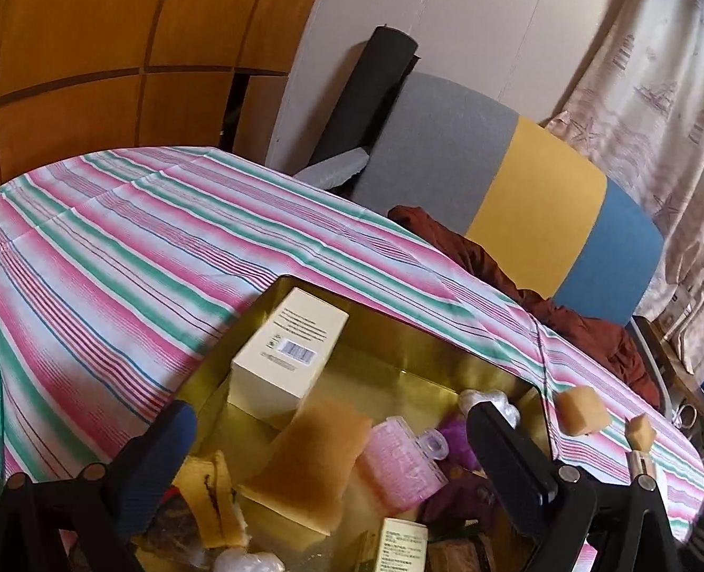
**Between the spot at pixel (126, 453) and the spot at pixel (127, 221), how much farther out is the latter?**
10.8 inches.

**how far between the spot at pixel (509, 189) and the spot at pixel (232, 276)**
34.8 inches.

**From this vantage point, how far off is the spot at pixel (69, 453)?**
5.1 inches.

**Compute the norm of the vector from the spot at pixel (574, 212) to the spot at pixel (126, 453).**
45.1 inches.

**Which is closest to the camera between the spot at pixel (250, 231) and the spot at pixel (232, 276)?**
The spot at pixel (232, 276).

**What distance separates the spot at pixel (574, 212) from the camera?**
33.5 inches.

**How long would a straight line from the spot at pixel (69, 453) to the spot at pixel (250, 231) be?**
13.1 inches.

